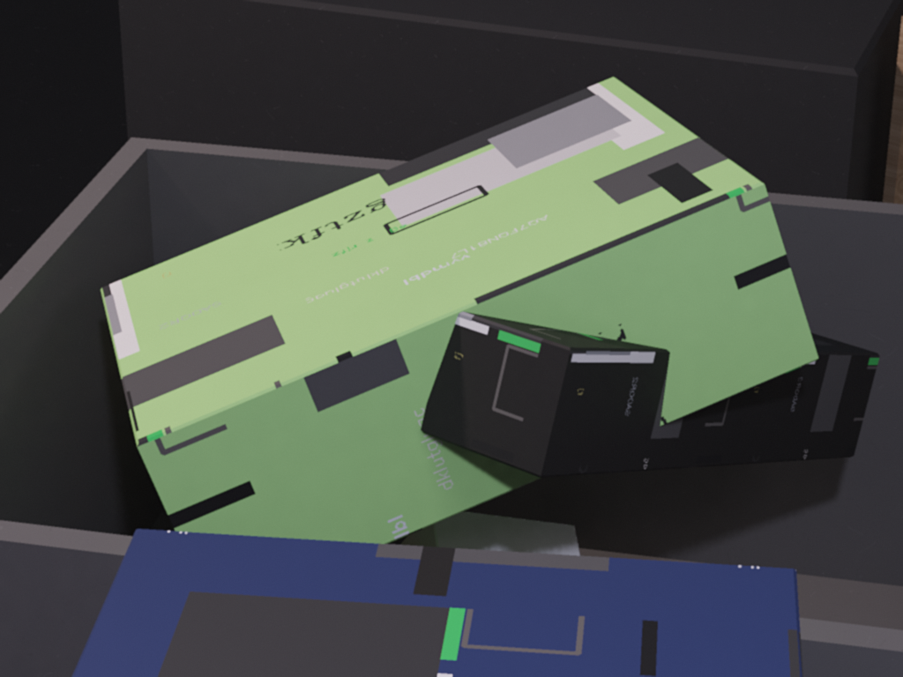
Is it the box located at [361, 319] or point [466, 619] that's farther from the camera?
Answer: The box located at [361, 319].
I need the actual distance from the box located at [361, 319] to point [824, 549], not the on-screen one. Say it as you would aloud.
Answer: Thirty-two centimetres.
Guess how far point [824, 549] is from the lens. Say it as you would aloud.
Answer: Ninety-one centimetres.
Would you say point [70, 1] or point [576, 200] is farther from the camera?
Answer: Point [70, 1].
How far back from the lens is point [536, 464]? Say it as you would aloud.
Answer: Sixty-three centimetres.
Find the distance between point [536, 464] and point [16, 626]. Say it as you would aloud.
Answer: Sixteen centimetres.
